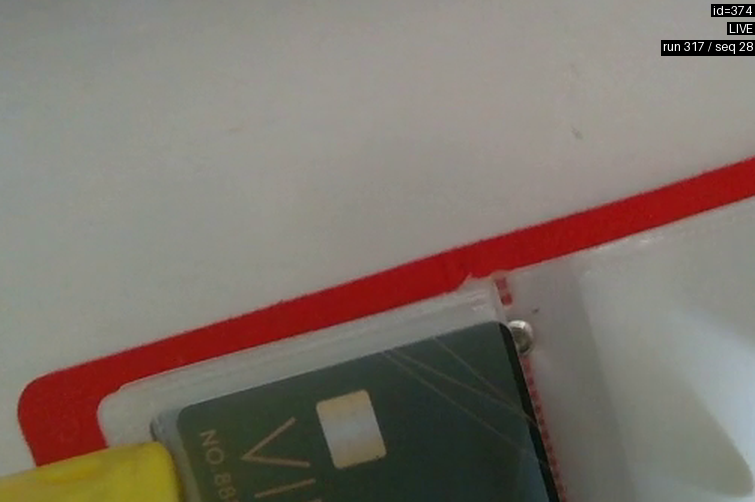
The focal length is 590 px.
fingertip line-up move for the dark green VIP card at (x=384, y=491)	1.3cm to the left, then 0.3cm down.
